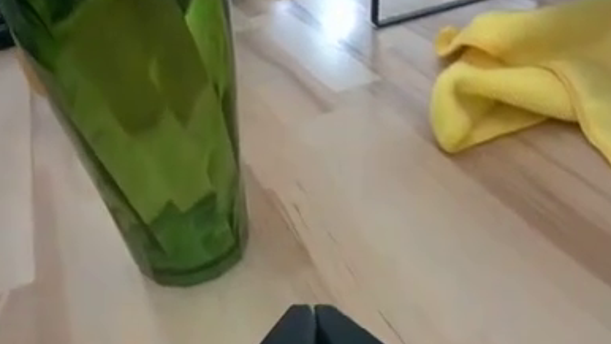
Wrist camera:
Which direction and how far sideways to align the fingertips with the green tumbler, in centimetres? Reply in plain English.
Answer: My estimate is 6.1 cm left.
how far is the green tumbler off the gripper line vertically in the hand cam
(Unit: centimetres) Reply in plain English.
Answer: That's 6.5 cm up, gripper frame.
